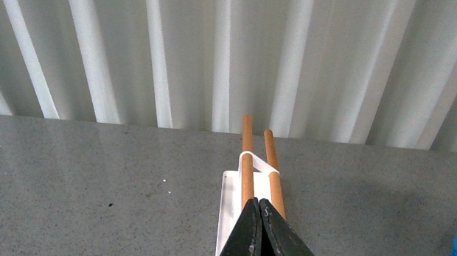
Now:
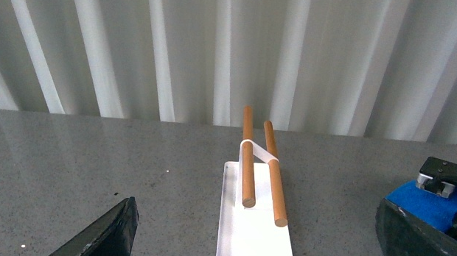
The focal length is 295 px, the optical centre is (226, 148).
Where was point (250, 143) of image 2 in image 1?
[249, 155]
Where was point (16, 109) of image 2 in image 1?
[10, 113]
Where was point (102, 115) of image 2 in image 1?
[98, 121]
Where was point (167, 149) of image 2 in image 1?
[164, 157]
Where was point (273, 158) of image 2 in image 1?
[273, 170]
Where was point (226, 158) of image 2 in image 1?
[225, 167]
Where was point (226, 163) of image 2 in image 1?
[225, 172]
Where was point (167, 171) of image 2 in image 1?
[164, 180]
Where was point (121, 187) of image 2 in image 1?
[115, 198]
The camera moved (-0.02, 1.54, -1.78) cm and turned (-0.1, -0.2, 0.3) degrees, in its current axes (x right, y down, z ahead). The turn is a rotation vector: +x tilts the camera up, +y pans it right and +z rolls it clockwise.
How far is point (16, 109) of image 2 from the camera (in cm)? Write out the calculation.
Match in image 1: (10, 113)
Lens distortion: small
Corrected for the turn = (10, 113) rotated by (0.1, 0.2, -0.3) degrees = (11, 114)
Disparity in x = 11 - 16 = -5 px, too small to triangulate
Depth ≈ 79.0 cm
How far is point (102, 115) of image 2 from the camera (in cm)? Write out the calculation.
Match in image 1: (98, 121)
Lens distortion: small
Corrected for the turn = (98, 121) rotated by (0.1, 0.2, -0.3) degrees = (99, 121)
Disparity in y = 121 - 115 = 6 px, too small to triangulate
Depth ≈ 78.4 cm
